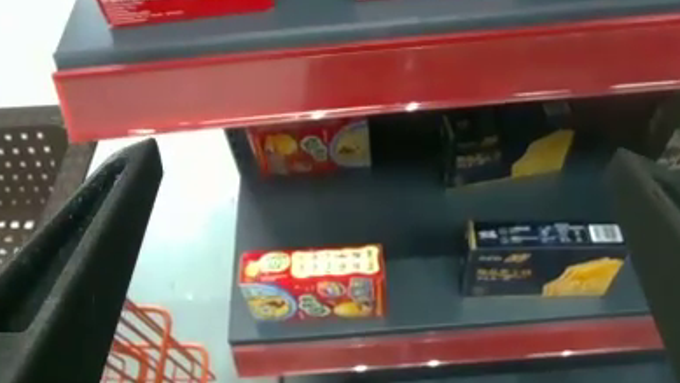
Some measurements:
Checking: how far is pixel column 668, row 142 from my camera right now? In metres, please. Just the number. 0.696
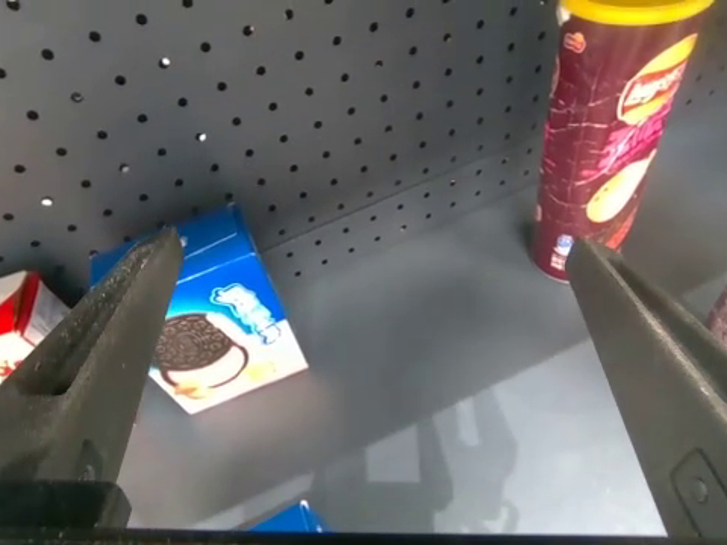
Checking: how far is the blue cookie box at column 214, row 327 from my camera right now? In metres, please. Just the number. 0.293
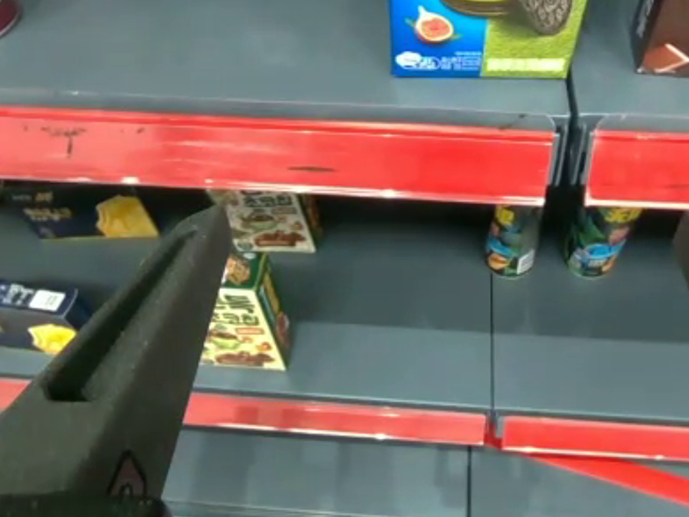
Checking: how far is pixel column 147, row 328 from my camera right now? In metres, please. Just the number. 0.095
